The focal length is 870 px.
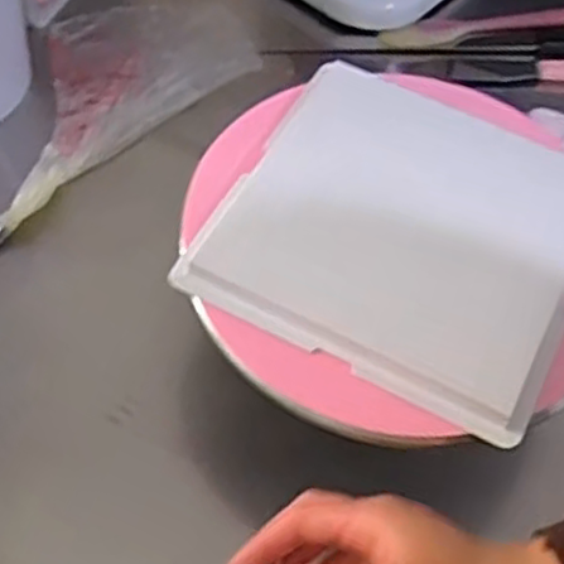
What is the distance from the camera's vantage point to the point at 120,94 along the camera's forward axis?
783 mm

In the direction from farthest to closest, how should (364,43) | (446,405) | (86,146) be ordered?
(364,43)
(86,146)
(446,405)

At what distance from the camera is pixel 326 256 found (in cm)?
54.6

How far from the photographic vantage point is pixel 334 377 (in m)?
0.518

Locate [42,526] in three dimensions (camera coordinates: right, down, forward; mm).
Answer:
(-186, 190, 673)

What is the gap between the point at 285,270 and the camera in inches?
21.10

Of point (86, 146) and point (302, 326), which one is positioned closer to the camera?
point (302, 326)

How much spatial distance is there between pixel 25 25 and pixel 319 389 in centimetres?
49.7

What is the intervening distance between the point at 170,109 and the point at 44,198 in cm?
15.3

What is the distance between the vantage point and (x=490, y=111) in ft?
2.096

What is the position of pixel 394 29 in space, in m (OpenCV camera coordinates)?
(0.111, -0.249, 0.866)

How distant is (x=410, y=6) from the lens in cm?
88.2

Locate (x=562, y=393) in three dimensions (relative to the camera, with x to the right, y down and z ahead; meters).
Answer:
(0.186, 0.074, 0.580)

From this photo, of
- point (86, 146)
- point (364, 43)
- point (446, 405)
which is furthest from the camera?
point (364, 43)

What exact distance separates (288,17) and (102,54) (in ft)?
0.682

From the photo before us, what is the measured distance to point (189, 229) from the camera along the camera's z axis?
0.566 m

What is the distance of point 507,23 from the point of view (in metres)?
0.861

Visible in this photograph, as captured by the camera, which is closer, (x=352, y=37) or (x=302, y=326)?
(x=302, y=326)

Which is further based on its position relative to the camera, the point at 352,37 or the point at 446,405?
the point at 352,37

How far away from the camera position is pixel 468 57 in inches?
33.55

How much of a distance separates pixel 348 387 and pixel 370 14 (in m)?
0.483

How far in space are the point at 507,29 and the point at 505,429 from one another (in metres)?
0.496

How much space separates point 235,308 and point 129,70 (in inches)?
13.90
